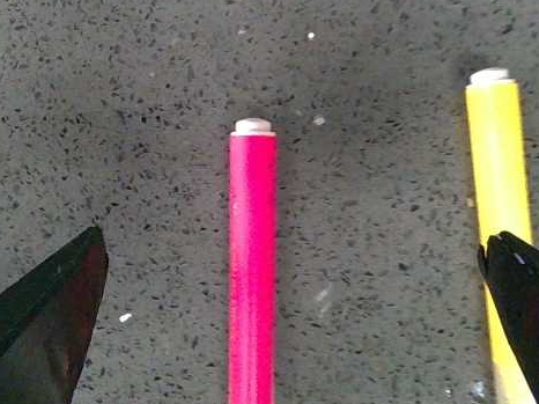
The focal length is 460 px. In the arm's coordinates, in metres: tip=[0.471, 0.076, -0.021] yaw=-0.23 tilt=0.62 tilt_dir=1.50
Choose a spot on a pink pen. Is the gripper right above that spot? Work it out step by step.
Pink pen: at (252, 140)
Going straight down, the gripper lands at: (289, 219)
Error right in the image ≈ -0.012 m
Error up in the image ≈ 0.027 m
Image right, in the arm's axes = (cos(yaw), sin(yaw)) = (cos(-0.23), sin(-0.23)) = (0.974, -0.228)
Image up, in the arm's axes = (-sin(yaw), cos(yaw)) = (0.228, 0.974)
Move = error right * image right + error up * image up = -0.012 * (0.974, -0.228) + 0.027 * (0.228, 0.974) = (-0.006, 0.029) m
Goal = tip + move = (0.471, 0.076) + (-0.006, 0.029) = (0.465, 0.105) m
Length of the move = sqrt((-0.006)^2 + 0.029^2) = 0.030 m
Lined up (within 0.02 m)? 0.030 >= 0.02, so no
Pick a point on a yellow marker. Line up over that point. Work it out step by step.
Yellow marker: at (494, 105)
Going straight down, the gripper lands at: (289, 219)
Error right in the image ≈ 0.066 m
Error up in the image ≈ 0.039 m
Image right, in the arm's axes = (cos(yaw), sin(yaw)) = (cos(-0.23), sin(-0.23)) = (0.974, -0.228)
Image up, in the arm's axes = (-sin(yaw), cos(yaw)) = (0.228, 0.974)
Move = error right * image right + error up * image up = 0.066 * (0.974, -0.228) + 0.039 * (0.228, 0.974) = (0.073, 0.023) m
Goal = tip + move = (0.471, 0.076) + (0.073, 0.023) = (0.544, 0.099) m
Length of the move = sqrt(0.073^2 + 0.023^2) = 0.077 m
Lined up to begin with (within 0.02 m)? 0.077 >= 0.02, so no
